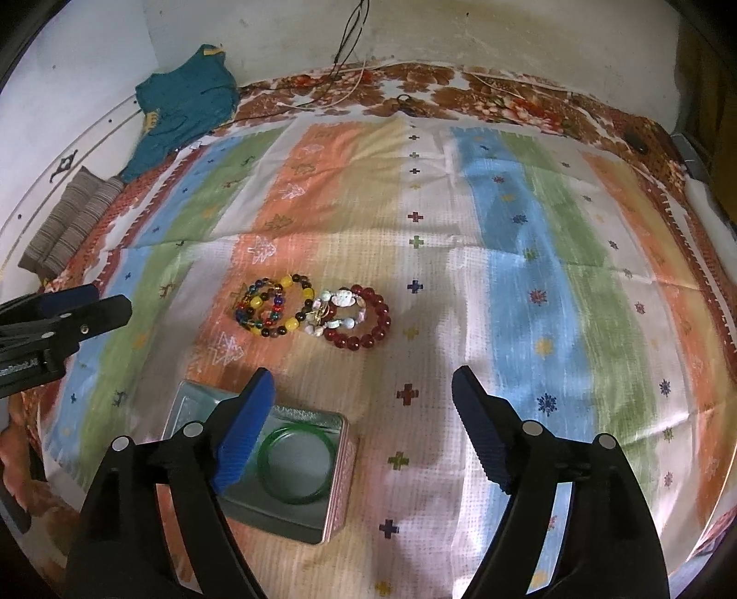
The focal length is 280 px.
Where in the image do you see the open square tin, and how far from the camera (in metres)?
(339, 489), 0.146 metres

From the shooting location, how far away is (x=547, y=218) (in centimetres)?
34.1

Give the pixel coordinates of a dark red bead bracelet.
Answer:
[369, 323]

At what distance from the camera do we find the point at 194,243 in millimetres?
349

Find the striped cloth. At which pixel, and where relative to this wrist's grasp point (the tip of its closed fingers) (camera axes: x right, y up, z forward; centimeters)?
(530, 231), offset (21.0, 12.8, 18.9)

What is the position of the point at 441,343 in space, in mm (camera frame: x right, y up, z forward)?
(67, -38, 253)

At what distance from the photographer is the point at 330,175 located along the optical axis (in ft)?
1.40

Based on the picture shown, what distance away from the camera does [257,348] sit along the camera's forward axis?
0.899 feet

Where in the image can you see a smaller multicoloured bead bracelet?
(251,314)

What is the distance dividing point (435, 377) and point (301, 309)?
0.506 ft

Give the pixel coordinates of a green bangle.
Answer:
(295, 463)

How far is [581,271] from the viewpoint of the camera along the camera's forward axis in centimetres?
28.8

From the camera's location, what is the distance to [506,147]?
18.04 inches

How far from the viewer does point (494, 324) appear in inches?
10.36

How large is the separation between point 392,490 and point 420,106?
75.6 cm

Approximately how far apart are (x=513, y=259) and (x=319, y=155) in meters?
0.38

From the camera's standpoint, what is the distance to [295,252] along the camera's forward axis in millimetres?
335

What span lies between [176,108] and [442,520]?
116.4 centimetres

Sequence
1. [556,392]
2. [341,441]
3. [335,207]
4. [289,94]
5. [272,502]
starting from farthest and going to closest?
[289,94] → [335,207] → [556,392] → [272,502] → [341,441]

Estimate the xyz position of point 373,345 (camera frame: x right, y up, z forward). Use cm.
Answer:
(0.5, -4.1, 26.5)

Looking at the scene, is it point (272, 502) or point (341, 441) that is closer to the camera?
point (341, 441)

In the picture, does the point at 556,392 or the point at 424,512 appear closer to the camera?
the point at 424,512

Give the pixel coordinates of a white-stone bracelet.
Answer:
(339, 314)
